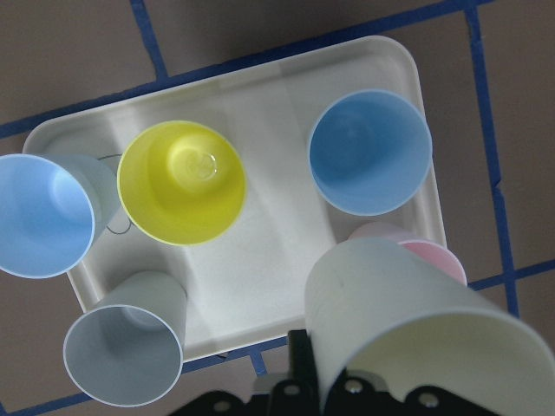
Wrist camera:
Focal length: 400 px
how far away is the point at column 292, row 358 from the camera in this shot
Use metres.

That's 0.134 metres.

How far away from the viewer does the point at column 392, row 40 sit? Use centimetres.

About 29.9 centimetres.

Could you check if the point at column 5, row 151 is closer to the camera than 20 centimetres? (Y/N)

N

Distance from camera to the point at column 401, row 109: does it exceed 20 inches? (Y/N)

N

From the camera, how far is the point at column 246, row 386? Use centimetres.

The point at column 246, row 386 sits about 37.2 centimetres away.

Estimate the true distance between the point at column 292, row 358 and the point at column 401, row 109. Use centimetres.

Looks like 17.4 centimetres.

